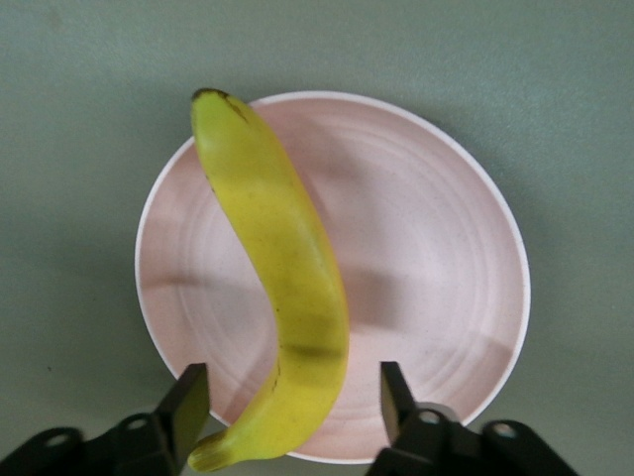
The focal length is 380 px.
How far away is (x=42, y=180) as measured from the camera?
0.23m

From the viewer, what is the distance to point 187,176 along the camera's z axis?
0.20m

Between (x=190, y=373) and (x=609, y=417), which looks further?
(x=609, y=417)

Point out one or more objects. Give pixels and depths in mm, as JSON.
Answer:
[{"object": "banana", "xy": [282, 288], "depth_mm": 163}, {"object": "pink plate", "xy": [435, 268], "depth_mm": 185}]

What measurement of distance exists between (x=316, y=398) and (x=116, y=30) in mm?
213

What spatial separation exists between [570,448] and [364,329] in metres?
0.13

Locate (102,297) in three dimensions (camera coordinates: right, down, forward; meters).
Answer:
(-0.142, 0.038, 0.249)

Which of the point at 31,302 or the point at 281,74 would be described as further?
the point at 31,302

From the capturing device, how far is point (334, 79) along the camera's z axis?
184 millimetres

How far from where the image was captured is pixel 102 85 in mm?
210

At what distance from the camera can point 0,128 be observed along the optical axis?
0.757ft

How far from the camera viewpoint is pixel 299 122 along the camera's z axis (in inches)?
6.97

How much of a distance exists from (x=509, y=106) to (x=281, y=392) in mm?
168

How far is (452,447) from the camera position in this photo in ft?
0.34

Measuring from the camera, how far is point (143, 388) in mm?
263

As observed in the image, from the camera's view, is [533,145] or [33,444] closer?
[33,444]

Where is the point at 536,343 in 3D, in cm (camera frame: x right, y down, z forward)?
(11.3, 5.4, 19.9)

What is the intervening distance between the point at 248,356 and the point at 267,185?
0.12m
